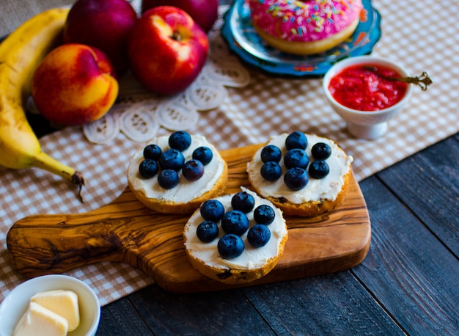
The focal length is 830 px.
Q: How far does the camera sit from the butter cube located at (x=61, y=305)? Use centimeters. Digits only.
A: 54.1
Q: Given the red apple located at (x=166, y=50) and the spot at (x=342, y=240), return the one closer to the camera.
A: spot at (x=342, y=240)
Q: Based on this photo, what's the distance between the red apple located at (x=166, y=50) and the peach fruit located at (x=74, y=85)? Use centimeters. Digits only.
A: 8.0
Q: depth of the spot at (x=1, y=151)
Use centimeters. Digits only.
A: 63.8
